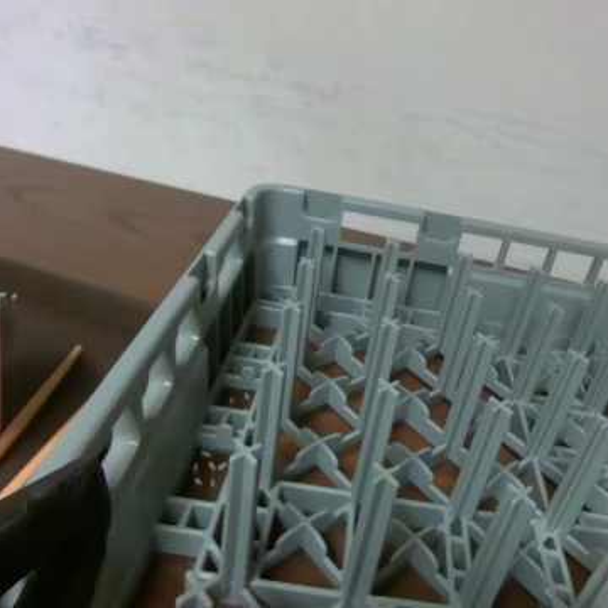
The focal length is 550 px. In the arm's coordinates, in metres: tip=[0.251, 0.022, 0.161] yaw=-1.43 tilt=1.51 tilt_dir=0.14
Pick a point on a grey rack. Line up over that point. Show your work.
Grey rack: at (494, 441)
Going straight down, the gripper lands: below the image
Error right in the image ~ 0.066 m
Error up in the image ~ 0.134 m
Image right, in the arm's axes = (cos(yaw), sin(yaw)) = (cos(-1.43), sin(-1.43)) = (0.140, -0.990)
Image up, in the arm's axes = (-sin(yaw), cos(yaw)) = (0.990, 0.140)
Move = error right * image right + error up * image up = 0.066 * (0.140, -0.990) + 0.134 * (0.990, 0.140) = (0.142, -0.047) m
Target = tip + move = (0.251, 0.022) + (0.142, -0.047) = (0.393, -0.025) m
Length of the move = sqrt(0.142**2 + (-0.047)**2) = 0.150 m
Lined up to begin with (within 0.02 m)? 0.150 >= 0.02, so no
